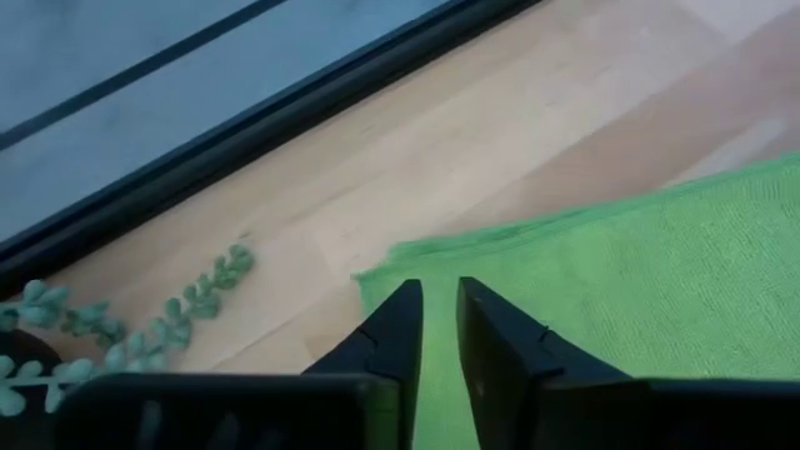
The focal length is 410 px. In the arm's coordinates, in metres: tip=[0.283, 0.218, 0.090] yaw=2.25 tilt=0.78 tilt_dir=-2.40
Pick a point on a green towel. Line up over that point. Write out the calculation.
Green towel: at (656, 274)
Where the gripper would land: (437, 350)
Error right in the picture ~ 0.114 m
Error up in the picture ~ 0.036 m
Picture right, in the arm's axes = (cos(yaw), sin(yaw)) = (cos(2.25), sin(2.25)) = (-0.628, 0.778)
Picture up, in the arm's axes = (-sin(yaw), cos(yaw)) = (-0.778, -0.628)
Move = error right * picture right + error up * picture up = 0.114 * (-0.628, 0.778) + 0.036 * (-0.778, -0.628) = (-0.100, 0.066) m
New position = tip + move = (0.283, 0.218) + (-0.100, 0.066) = (0.183, 0.284) m
Length of the move = sqrt((-0.100)**2 + 0.066**2) = 0.120 m
Lined up before the move (within 0.02 m)? 0.120 >= 0.02, so no
